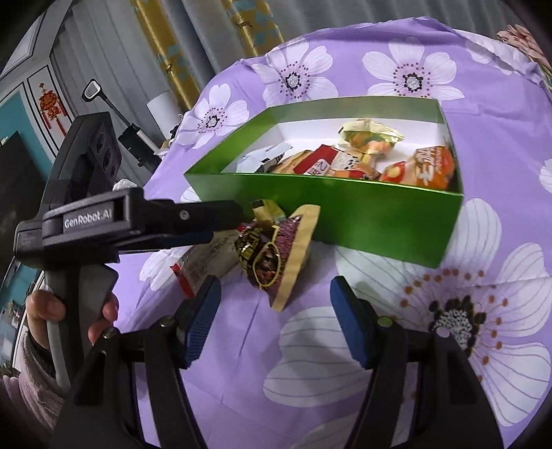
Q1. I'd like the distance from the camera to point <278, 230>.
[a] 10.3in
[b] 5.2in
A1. b

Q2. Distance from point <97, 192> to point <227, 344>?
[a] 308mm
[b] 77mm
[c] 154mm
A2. c

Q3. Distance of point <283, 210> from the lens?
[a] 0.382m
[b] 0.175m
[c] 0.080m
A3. b

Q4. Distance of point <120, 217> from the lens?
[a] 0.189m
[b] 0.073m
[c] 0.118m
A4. b

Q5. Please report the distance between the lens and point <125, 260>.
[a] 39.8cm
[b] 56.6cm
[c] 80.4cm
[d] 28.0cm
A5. d

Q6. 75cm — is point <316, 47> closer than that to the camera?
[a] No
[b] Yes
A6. b

